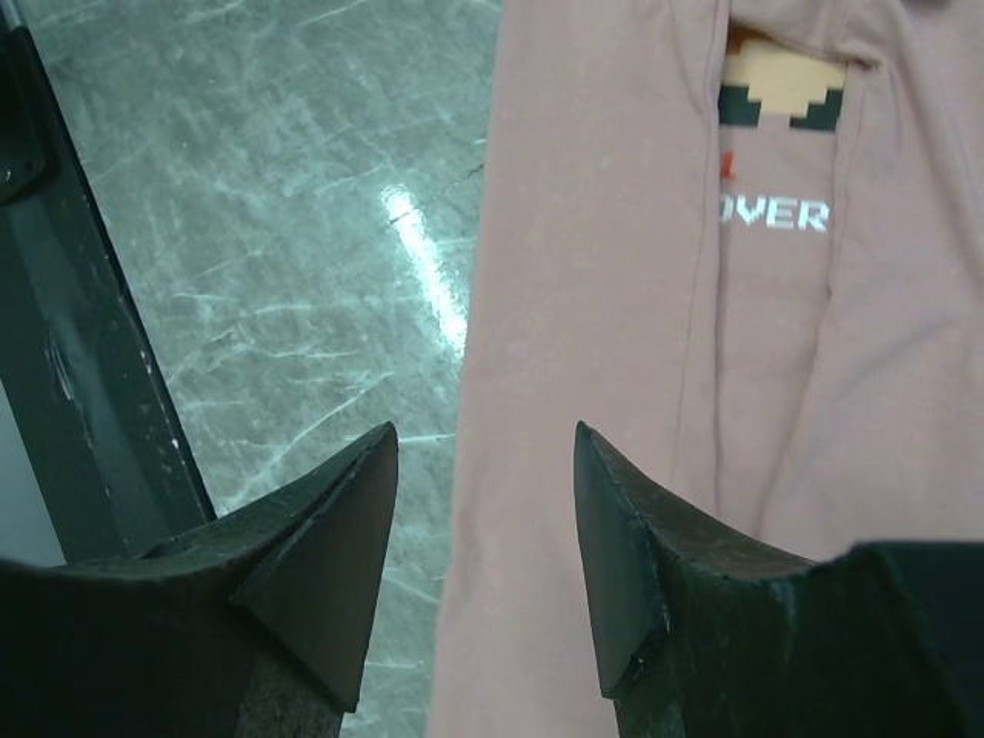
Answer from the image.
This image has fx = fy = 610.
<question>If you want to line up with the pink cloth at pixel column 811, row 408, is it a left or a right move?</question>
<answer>right</answer>
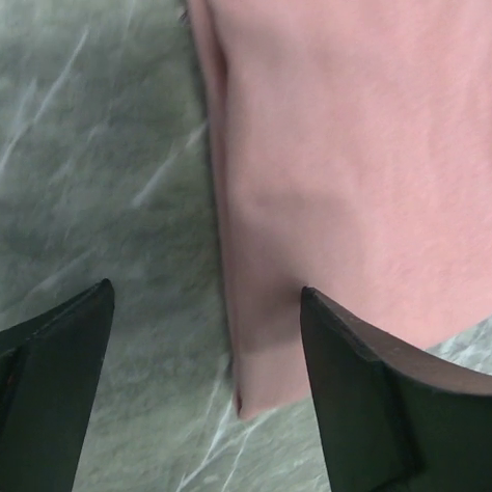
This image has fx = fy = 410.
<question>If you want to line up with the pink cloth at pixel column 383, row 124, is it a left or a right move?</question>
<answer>right</answer>
